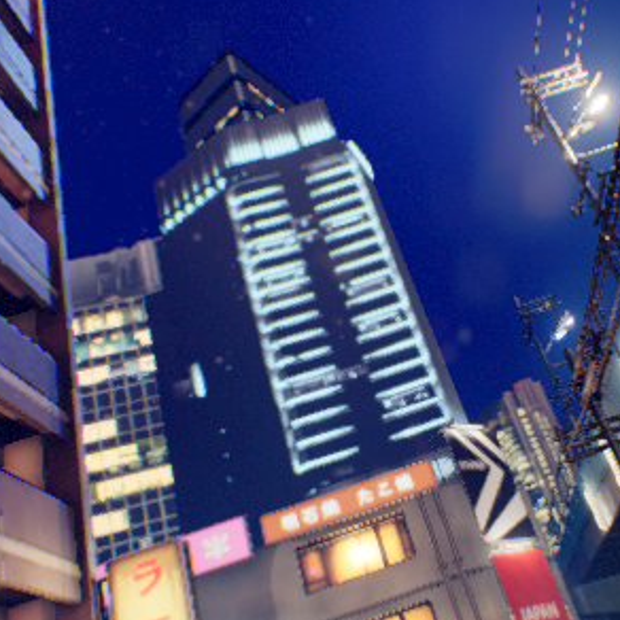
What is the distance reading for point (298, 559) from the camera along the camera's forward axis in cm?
2167

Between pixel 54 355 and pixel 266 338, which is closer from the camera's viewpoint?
pixel 54 355

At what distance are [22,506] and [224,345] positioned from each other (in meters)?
50.7

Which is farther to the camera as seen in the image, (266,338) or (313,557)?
(266,338)

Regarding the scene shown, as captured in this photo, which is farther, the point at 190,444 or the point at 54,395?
the point at 190,444

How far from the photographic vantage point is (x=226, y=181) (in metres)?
73.2

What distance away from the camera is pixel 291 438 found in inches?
2175

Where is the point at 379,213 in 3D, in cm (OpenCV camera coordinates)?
(694, -888, 6603)

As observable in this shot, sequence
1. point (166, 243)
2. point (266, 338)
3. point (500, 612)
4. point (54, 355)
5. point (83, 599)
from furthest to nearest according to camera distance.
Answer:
point (166, 243), point (266, 338), point (500, 612), point (54, 355), point (83, 599)

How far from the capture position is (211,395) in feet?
195

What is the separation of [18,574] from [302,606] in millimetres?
12052

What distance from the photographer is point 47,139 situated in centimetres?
1909

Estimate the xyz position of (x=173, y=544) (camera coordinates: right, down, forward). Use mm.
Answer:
(-2338, 4157, 12075)

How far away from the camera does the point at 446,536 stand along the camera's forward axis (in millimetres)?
20322

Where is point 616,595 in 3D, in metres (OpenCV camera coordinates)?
(15.07, 14.06, 30.06)

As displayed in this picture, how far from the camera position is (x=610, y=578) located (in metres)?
30.6

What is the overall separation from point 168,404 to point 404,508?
41327 millimetres

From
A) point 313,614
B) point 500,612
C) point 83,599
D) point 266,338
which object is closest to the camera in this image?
point 83,599

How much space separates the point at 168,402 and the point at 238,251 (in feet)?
53.0

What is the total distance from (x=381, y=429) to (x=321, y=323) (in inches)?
465

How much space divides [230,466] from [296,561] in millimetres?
34583

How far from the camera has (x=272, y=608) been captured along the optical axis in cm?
2091

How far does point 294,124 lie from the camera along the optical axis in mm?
75456
